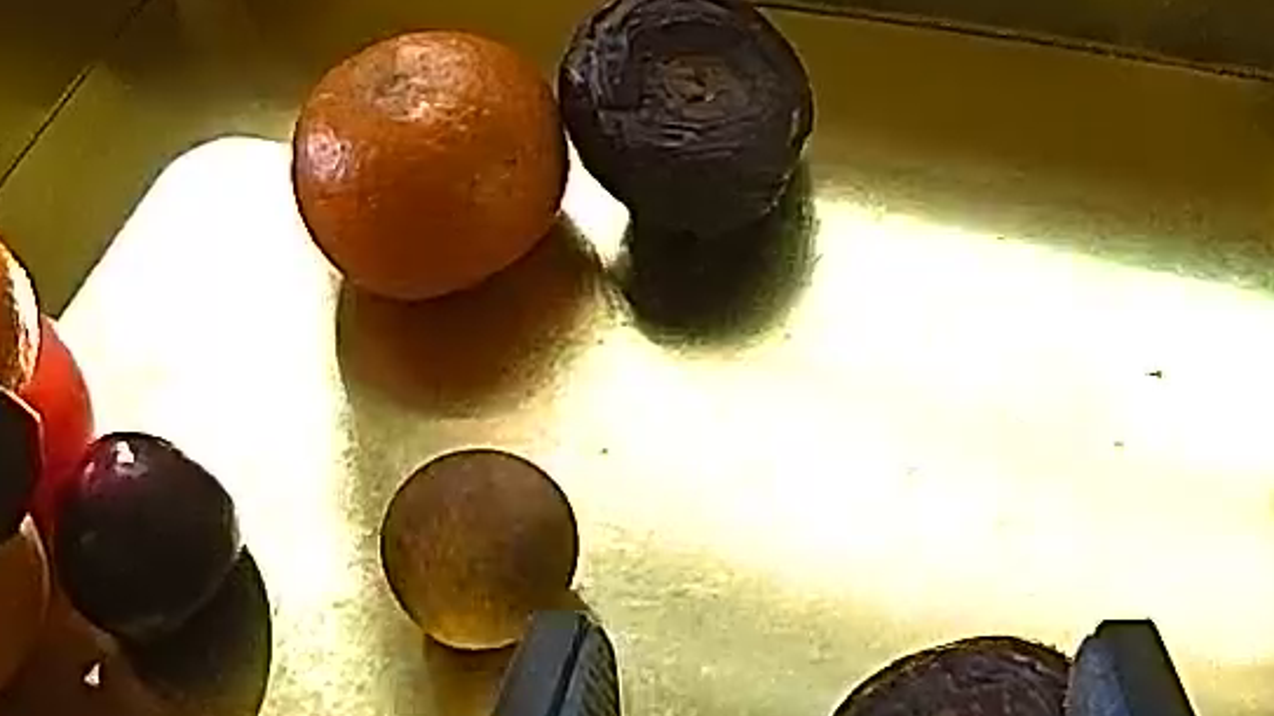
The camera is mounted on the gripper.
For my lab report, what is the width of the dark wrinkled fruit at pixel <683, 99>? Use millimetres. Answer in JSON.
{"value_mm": 39}
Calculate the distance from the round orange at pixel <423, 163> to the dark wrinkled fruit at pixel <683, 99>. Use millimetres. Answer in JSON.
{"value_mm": 39}
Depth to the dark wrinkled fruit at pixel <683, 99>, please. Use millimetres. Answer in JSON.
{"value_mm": 207}
